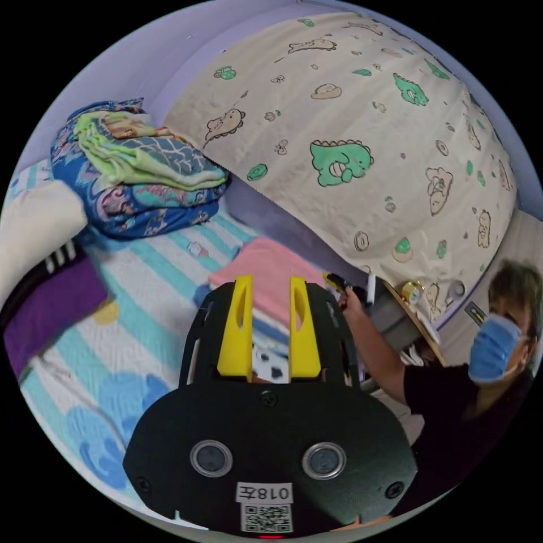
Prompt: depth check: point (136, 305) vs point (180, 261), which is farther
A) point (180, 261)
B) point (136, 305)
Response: A

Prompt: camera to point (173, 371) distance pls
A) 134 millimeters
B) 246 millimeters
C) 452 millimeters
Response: B

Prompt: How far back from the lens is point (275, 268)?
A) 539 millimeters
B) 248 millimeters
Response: A

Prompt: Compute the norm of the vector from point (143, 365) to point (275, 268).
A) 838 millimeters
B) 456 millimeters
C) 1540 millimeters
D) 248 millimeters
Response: B

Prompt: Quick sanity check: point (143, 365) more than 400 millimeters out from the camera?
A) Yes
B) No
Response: B

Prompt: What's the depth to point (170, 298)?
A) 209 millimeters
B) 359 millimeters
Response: B

